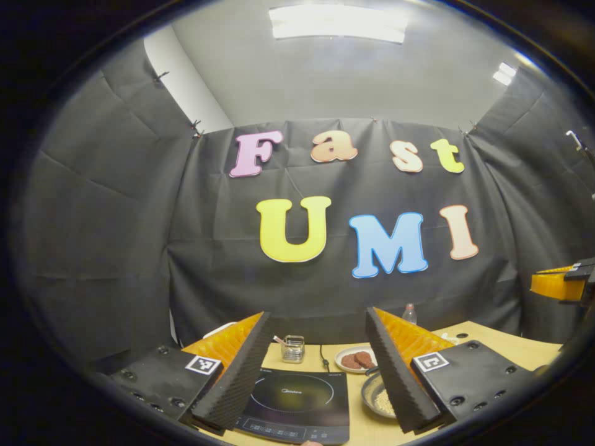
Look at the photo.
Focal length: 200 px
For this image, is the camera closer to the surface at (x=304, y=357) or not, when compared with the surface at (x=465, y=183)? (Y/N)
Y
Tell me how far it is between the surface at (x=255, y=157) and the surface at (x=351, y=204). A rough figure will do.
Roughly 65 centimeters.
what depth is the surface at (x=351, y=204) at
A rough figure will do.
About 92 centimeters.
